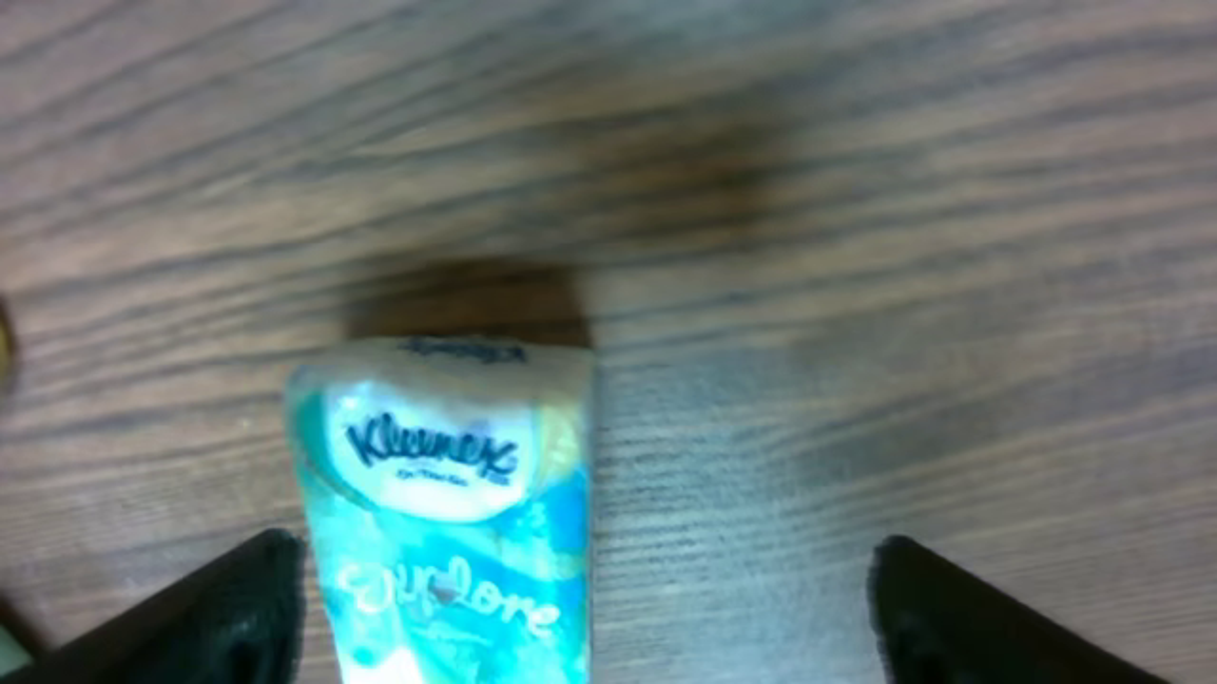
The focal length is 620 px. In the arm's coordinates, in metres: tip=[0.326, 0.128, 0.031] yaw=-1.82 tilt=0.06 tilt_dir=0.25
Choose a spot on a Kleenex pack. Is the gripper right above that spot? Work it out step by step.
Kleenex pack: at (445, 532)
Where the gripper would land: (608, 436)
Offset right in the picture: about -0.028 m
Offset up in the picture: about -0.004 m
Picture right, in the arm's axes = (cos(yaw), sin(yaw)) = (cos(-1.82), sin(-1.82)) = (-0.247, -0.969)
Picture up, in the arm's axes = (-sin(yaw), cos(yaw)) = (0.969, -0.247)
Move = offset right * picture right + offset up * picture up = -0.028 * (-0.247, -0.969) + (-0.004) * (0.969, -0.247) = (0.003, 0.028) m
New position = tip + move = (0.326, 0.128) + (0.003, 0.028) = (0.329, 0.156) m
Length of the move = sqrt(0.003^2 + 0.028^2) = 0.028 m
Lined up (within 0.02 m)? 0.028 >= 0.02, so no
